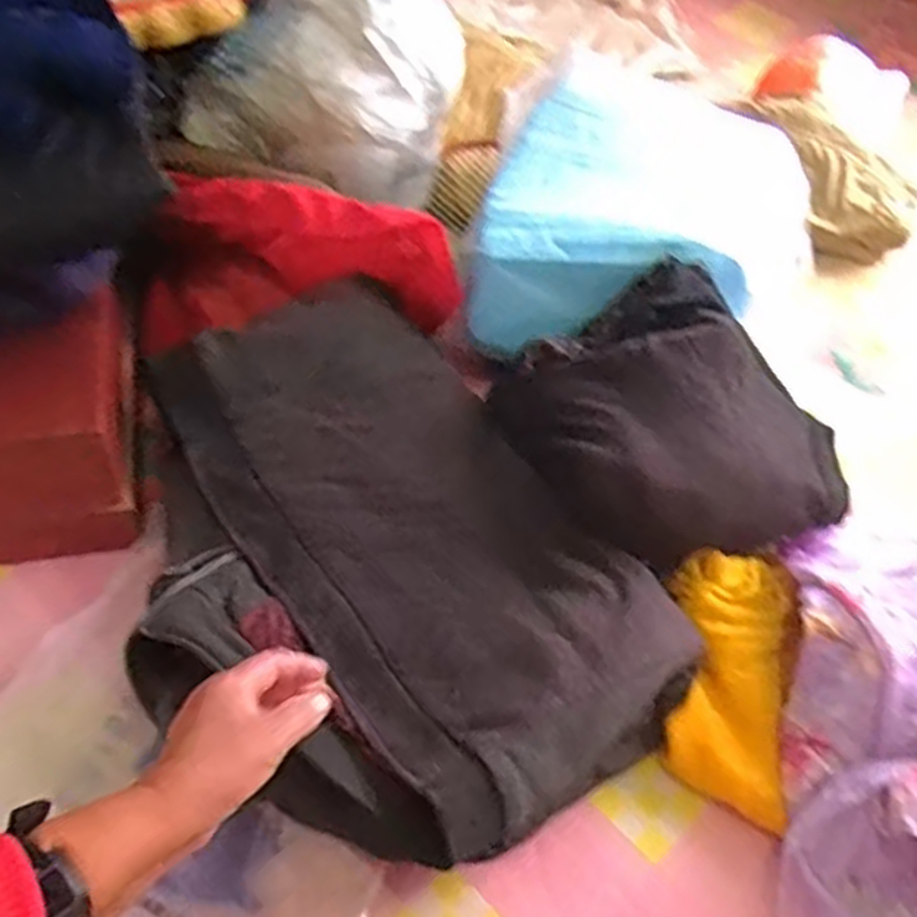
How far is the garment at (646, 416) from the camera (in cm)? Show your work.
Edge pixels: (629, 286), (824, 527)
True span ≈ 26.4 cm
Apparent span = √((824 − 629)² + (527 − 286)²) = 310 px
Focal length ≈ 910 px
Depth = focal length × true span ÷ apparent span = 910 × 26.4 ÷ 310 = 77.5 cm
